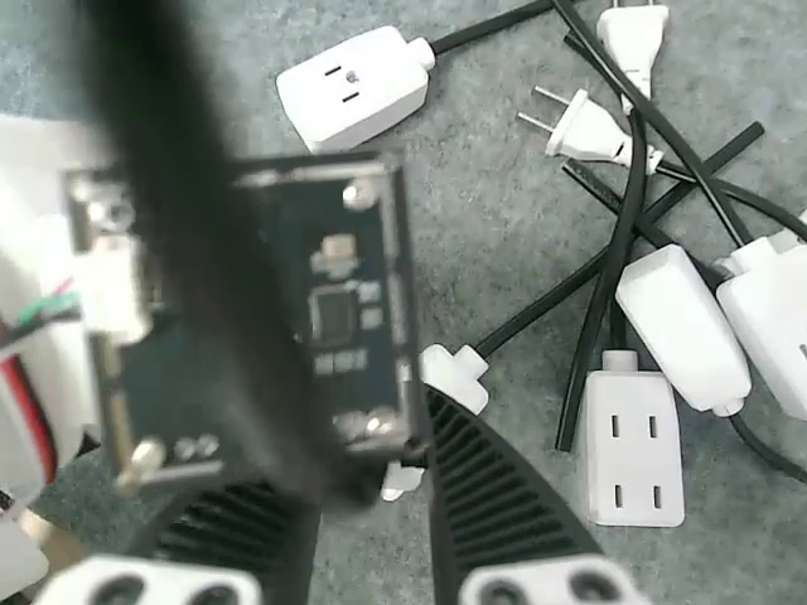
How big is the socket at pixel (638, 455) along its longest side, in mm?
approximately 56 millimetres
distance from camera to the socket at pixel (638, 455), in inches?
approximately 7.1 inches
